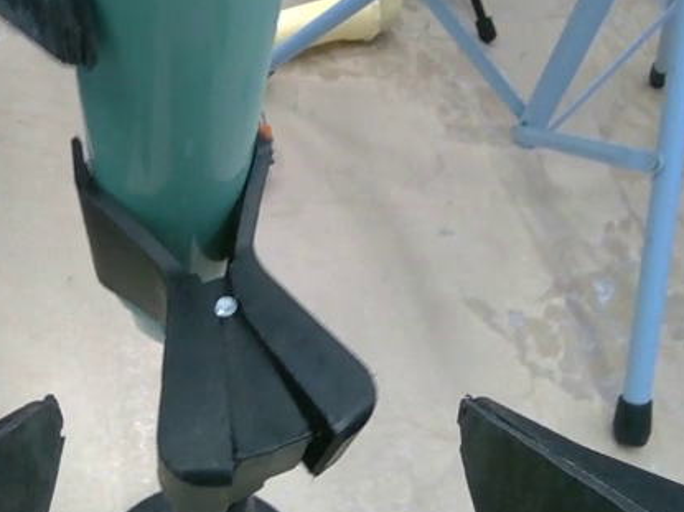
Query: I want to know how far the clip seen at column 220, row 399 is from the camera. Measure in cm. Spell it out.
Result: twelve centimetres
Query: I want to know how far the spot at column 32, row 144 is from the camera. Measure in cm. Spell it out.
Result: forty-eight centimetres
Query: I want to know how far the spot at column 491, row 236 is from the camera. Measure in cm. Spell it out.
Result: fifty centimetres
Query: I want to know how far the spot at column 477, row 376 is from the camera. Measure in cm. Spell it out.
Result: forty-three centimetres
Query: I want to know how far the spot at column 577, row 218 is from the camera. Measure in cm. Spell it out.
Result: fifty-three centimetres
